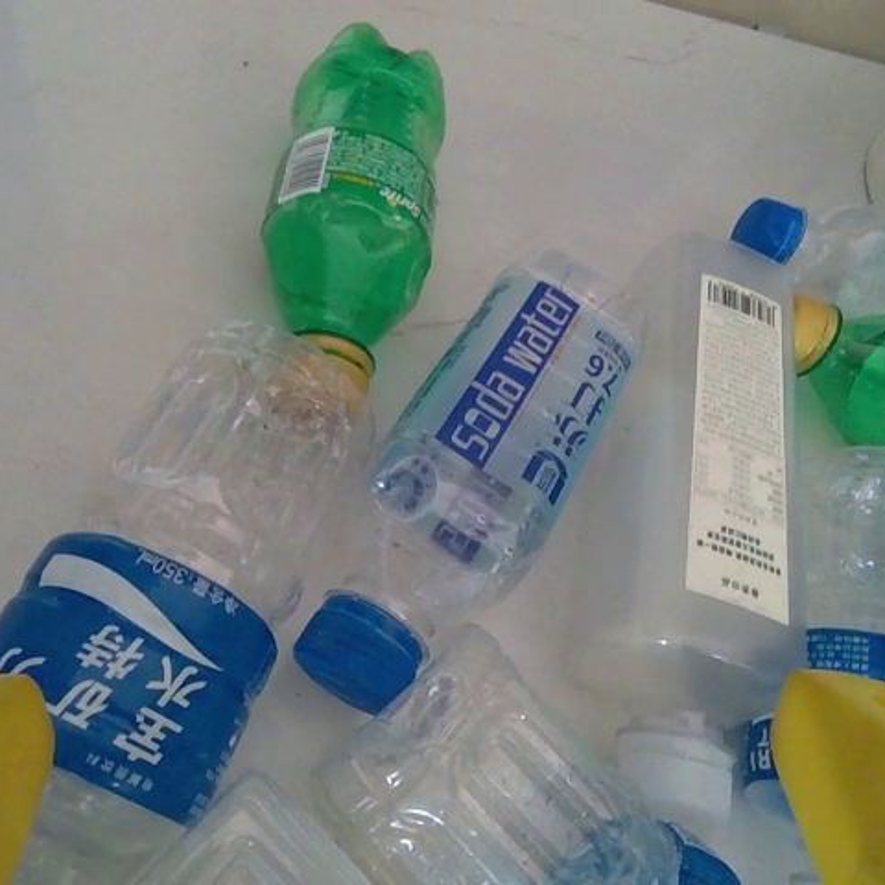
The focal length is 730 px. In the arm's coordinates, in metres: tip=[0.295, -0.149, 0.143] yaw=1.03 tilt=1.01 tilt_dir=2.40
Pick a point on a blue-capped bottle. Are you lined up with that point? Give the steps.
Blue-capped bottle: at (144, 613)
Where the gripper would land if it went straight down: (292, 779)
Offset right in the picture ~ -0.038 m
Offset up in the picture ~ 0.030 m
Picture right, in the arm's axes = (cos(yaw), sin(yaw)) = (cos(1.03), sin(1.03)) = (0.515, 0.857)
Picture up, in the arm's axes = (-sin(yaw), cos(yaw)) = (-0.857, 0.515)
Move = offset right * picture right + offset up * picture up = -0.038 * (0.515, 0.857) + 0.030 * (-0.857, 0.515) = (-0.045, -0.017) m
Target = tip + move = (0.295, -0.149) + (-0.045, -0.017) = (0.250, -0.166) m
Distance to move = sqrt((-0.045)**2 + (-0.017)**2) = 0.048 m
Lined up (within 0.02 m)? 0.048 >= 0.02, so no
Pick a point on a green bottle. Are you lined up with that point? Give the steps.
Green bottle: at (349, 216)
Where the gripper would land if it went straight down: (292, 779)
Offset right in the picture ~ 0.004 m
Offset up in the picture ~ 0.164 m
Picture right, in the arm's axes = (cos(yaw), sin(yaw)) = (cos(1.03), sin(1.03)) = (0.515, 0.857)
Picture up, in the arm's axes = (-sin(yaw), cos(yaw)) = (-0.857, 0.515)
Move = offset right * picture right + offset up * picture up = 0.004 * (0.515, 0.857) + 0.164 * (-0.857, 0.515) = (-0.138, 0.088) m
Target = tip + move = (0.295, -0.149) + (-0.138, 0.088) = (0.157, -0.061) m
Distance to move = sqrt((-0.138)**2 + 0.088**2) = 0.164 m
Lined up (within 0.02 m)? 0.164 >= 0.02, so no
